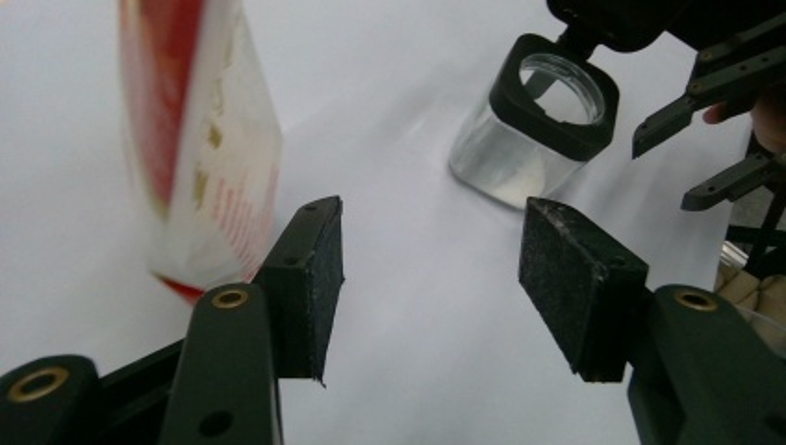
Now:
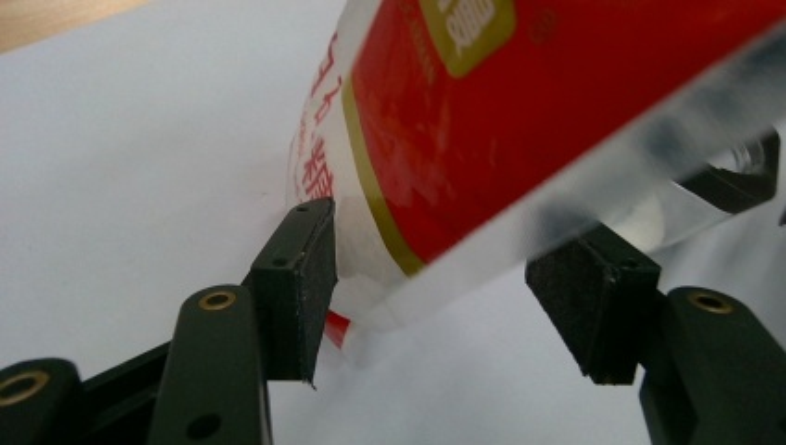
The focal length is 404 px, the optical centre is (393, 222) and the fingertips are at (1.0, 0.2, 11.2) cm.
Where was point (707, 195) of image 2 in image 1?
[563, 150]
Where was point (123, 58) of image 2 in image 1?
out of view
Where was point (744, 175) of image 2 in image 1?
[588, 126]
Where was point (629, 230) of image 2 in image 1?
[513, 188]
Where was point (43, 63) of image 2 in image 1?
out of view
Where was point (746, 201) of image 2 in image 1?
[589, 150]
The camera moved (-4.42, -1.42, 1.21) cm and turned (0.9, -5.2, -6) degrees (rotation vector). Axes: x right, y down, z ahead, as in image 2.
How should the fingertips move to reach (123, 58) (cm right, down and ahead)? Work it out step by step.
Match in image 1: out of view, so can't triangulate
Depth by eye ≈ 24.3 cm
Right of the camera ≈ -16.4 cm
Down from the camera ≈ -10.0 cm
Offset = (right, down, depth) − fingertips = (-16.4, -10.0, 24.3) − (1.0, 0.2, 11.2) = (-17.4, -10.2, 13.1) cm
If I closed now, would that point be between the fingertips? no
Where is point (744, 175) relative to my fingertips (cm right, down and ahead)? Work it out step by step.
Match in image 1: (588, 126)
Lens distortion: small
Corrected for the turn = (588, 126) rotated by (-0.9, 5.2, 6) degrees = (644, 152)
Parallax in x = 644 − 744 = -100 px
Pixels from centre = 644 − 393 = 251 px
Depth = (focal length × move right − pixels from centre × move ahead) ÷ parallax = (404 × (-4.42) − 251 × 1.21) ÷ (-100) = (-1785.68 − 303.71) ÷ (-100) = -2089.39 ÷ (-100) = 20.9 cm
Right of the camera ≈ 18.4 cm
Down from the camera ≈ -2.5 cm
Offset = (right, down, depth) − fingertips = (18.4, -2.5, 20.9) − (1.0, 0.2, 11.2) = (17.4, -2.7, 9.7) cm
If I closed now, would that point be between the fingertips? no
